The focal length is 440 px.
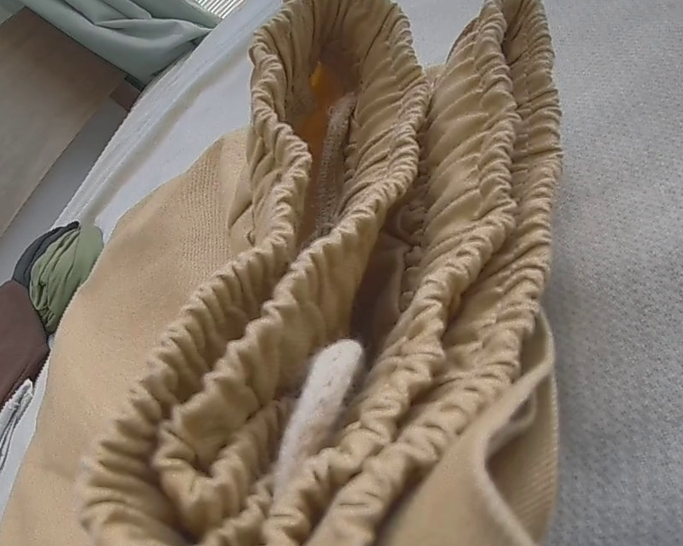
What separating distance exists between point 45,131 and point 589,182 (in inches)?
49.13

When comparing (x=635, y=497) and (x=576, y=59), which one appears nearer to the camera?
(x=635, y=497)

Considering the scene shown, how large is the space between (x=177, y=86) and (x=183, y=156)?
51.2 centimetres

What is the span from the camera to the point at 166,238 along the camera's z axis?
0.184 m

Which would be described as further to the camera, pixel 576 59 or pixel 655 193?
pixel 576 59

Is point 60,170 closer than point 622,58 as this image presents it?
No

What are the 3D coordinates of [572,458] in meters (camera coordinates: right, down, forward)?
(0.042, 0.032, 0.071)

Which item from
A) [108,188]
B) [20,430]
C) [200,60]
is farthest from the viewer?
[200,60]

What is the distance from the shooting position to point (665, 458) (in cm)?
6.1

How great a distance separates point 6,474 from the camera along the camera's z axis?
10.98 inches

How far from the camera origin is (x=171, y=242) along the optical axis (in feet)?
0.594

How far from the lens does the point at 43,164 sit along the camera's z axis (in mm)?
945

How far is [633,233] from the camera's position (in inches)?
3.41

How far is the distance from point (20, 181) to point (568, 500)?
1.180 m

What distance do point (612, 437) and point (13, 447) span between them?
1.367 feet

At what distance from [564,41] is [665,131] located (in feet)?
0.196

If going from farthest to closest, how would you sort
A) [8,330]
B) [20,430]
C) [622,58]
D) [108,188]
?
[108,188] → [8,330] → [20,430] → [622,58]

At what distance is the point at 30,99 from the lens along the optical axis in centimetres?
95.3

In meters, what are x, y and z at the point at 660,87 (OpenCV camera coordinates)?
(0.084, -0.049, 0.100)

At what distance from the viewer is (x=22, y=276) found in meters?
0.444

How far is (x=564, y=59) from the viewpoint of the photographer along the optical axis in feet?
0.427

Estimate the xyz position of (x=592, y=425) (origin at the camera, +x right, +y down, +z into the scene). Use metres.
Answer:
(0.046, 0.026, 0.072)

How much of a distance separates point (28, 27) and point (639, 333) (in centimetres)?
150.1
